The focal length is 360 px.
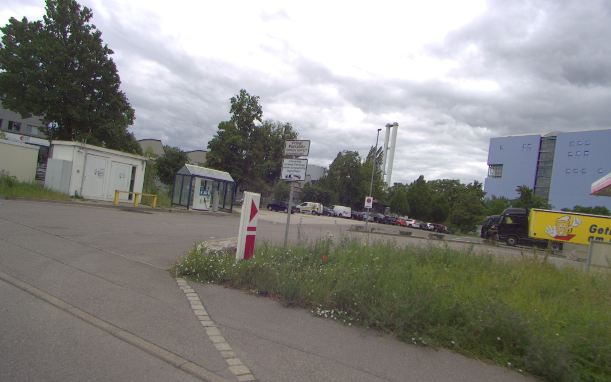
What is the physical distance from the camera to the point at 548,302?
5069 mm

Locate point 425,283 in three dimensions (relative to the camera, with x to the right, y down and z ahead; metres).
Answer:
(1.70, 1.26, 5.12)

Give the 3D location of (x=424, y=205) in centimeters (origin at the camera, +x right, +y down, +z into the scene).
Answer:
(2567, 310, 7850)

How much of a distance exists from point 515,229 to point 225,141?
33.8 m

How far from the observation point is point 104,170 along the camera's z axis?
21.9 metres

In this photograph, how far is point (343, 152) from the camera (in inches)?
2861

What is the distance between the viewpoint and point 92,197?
2133 centimetres

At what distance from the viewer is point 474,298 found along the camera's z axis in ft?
16.6

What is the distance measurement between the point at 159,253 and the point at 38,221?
5.45 meters

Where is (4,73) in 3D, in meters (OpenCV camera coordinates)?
(-21.06, -7.93, 24.87)

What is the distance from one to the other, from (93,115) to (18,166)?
7919 millimetres

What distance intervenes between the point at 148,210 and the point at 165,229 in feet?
32.9

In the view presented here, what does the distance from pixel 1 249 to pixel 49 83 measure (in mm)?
24580

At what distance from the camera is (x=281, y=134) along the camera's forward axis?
233ft

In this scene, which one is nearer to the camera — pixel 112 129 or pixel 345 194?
pixel 112 129

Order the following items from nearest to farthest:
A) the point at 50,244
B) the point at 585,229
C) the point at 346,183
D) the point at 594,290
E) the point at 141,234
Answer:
the point at 594,290 < the point at 50,244 < the point at 141,234 < the point at 585,229 < the point at 346,183

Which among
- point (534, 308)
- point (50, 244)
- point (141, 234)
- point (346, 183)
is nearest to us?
point (534, 308)

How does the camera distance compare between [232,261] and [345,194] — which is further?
[345,194]

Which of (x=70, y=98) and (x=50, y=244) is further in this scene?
(x=70, y=98)

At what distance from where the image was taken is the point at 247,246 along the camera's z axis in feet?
22.0

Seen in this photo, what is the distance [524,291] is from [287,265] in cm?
398

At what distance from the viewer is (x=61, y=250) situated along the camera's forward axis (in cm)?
712

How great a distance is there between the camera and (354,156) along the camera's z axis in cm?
7081
